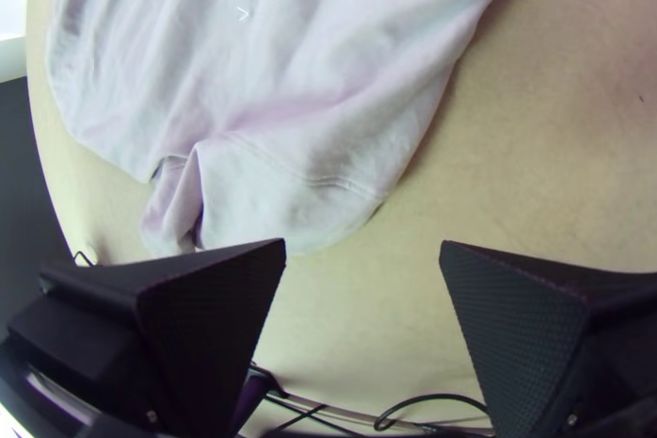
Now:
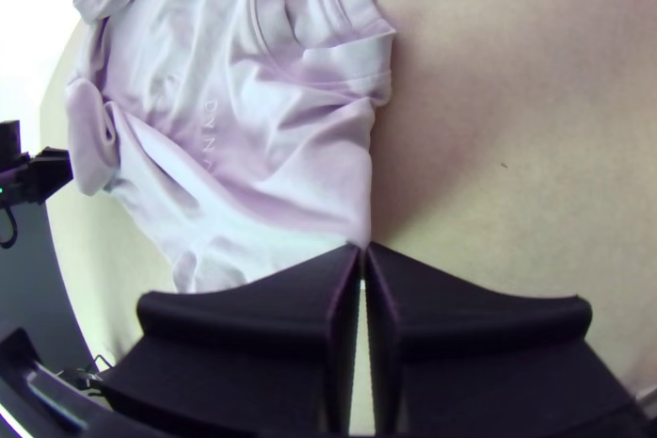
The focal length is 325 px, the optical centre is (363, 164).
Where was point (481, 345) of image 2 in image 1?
on the gripper
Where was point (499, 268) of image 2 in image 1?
[609, 200]
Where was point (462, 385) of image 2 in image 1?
on the gripper
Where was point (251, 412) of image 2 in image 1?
on the gripper
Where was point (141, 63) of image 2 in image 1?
out of view
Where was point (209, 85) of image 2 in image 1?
out of view
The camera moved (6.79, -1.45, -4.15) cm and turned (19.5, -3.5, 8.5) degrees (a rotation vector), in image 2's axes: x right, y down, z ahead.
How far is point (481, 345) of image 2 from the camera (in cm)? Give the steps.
Same point in image 1: it moves with the camera, so can't triangulate
Depth by eye ≈ 3.9 cm
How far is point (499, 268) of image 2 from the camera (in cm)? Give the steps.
Same point in image 1: (609, 200)
Lens distortion: too large to triangulate
Depth by eye ≈ 15.5 cm
